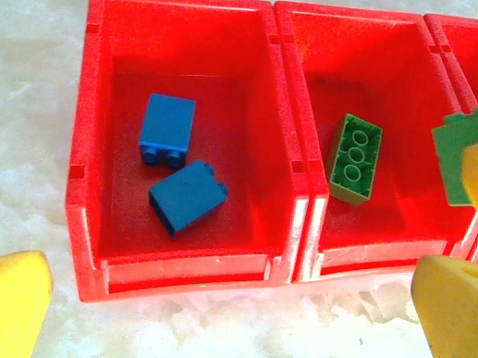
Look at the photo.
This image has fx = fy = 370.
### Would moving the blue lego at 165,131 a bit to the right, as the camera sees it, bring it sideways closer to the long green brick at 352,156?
yes

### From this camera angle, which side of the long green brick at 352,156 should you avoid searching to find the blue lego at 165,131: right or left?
right

